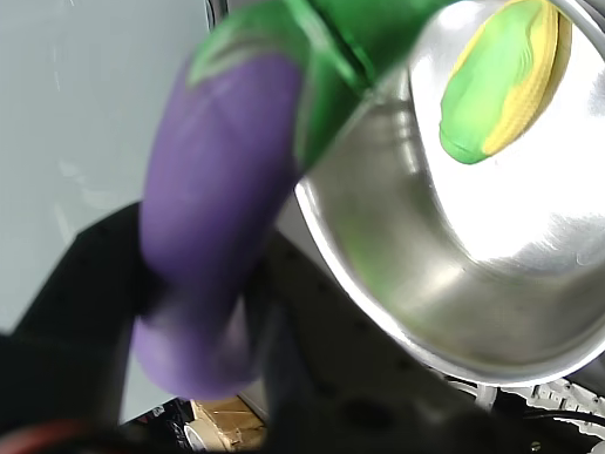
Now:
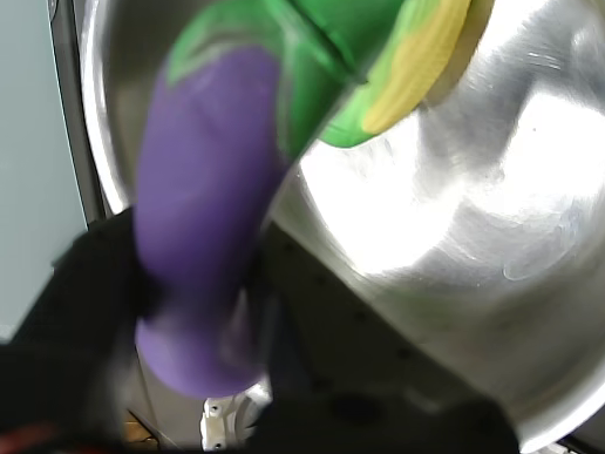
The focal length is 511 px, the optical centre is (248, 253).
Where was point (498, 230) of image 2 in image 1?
[573, 228]
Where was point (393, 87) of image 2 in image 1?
[503, 122]
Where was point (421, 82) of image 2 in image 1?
[521, 119]
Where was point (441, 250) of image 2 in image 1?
[534, 244]
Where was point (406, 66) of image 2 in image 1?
[512, 108]
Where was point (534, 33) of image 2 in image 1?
[595, 85]
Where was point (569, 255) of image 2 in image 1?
out of view
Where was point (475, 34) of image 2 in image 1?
[557, 85]
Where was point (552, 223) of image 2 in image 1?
out of view
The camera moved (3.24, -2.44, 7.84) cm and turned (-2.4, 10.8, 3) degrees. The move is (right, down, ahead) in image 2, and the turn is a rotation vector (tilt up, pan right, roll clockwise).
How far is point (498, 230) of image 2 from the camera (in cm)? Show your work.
Match in image 1: (573, 228)
Lens distortion: too large to triangulate
Depth by eye: about 19.5 cm
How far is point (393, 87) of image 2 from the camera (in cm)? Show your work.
Match in image 1: (503, 122)
Lens distortion: too large to triangulate
Depth by eye: about 16.7 cm
